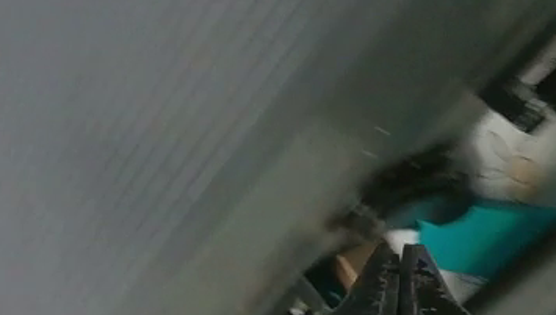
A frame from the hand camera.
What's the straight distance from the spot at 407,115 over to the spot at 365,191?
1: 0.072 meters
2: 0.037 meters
2: 0.037 meters
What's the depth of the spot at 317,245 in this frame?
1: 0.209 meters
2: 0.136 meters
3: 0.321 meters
1: 0.209 meters
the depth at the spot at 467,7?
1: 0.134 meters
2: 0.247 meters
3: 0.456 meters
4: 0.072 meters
1: 0.134 meters
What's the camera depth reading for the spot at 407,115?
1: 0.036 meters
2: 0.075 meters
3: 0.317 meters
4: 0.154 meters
4: 0.154 meters
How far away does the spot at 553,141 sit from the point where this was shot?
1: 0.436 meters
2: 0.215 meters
2: 0.215 meters
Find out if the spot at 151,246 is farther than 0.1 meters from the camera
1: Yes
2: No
1: Yes
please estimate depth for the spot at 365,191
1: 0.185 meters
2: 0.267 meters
1: 0.185 meters
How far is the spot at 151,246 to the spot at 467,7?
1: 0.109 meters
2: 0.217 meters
1: 0.109 meters
